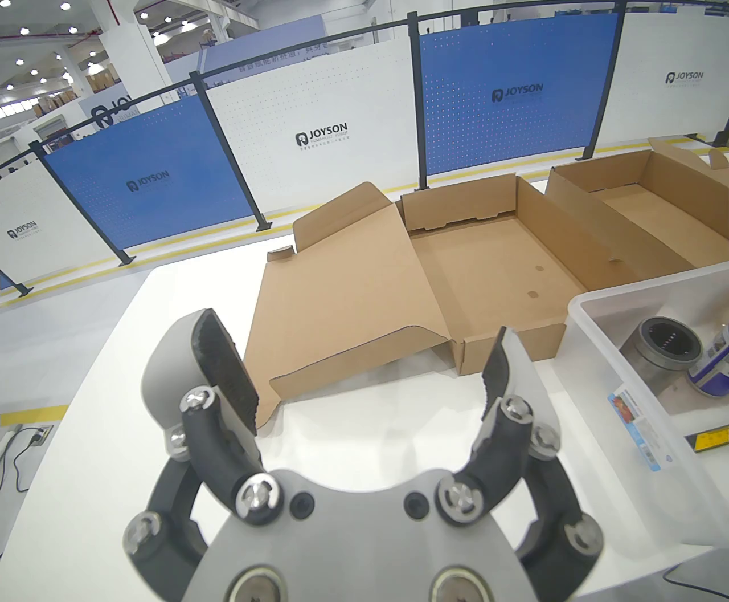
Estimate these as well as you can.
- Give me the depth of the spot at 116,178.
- About 2.161 m.
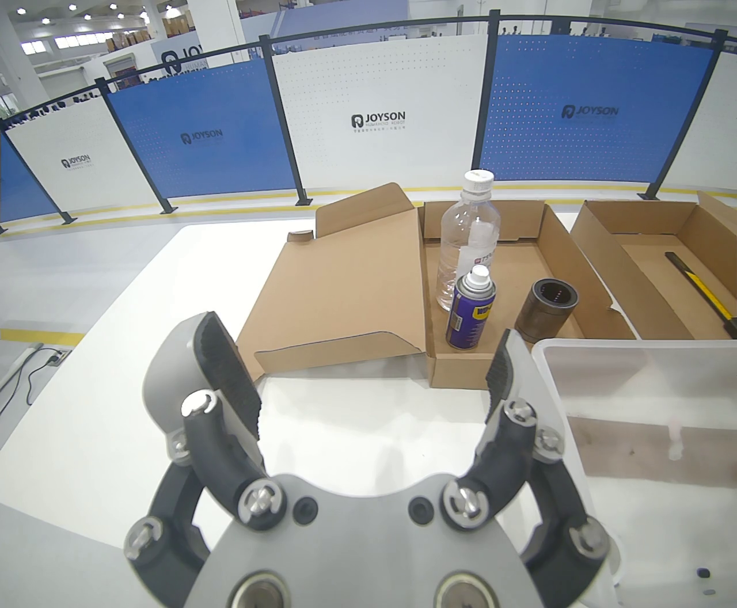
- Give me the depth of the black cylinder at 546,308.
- About 0.307 m.
